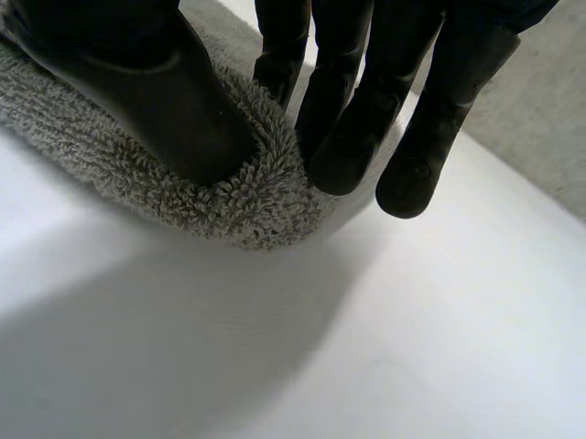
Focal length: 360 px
Input: Give me the range from the camera to the spot at [559, 99].
[a] 52 cm
[b] 24 cm
Output: a
Input: Give me the range from the camera to the spot at [545, 219].
[a] 49 cm
[b] 16 cm
[c] 28 cm
[d] 87 cm
Output: a
Input: Give me the range from the camera to the spot at [512, 76].
[a] 112 cm
[b] 54 cm
Output: b
Input: Give me the range from the camera to the spot at [518, 144].
[a] 111 cm
[b] 221 cm
[c] 440 cm
[d] 56 cm
Output: d
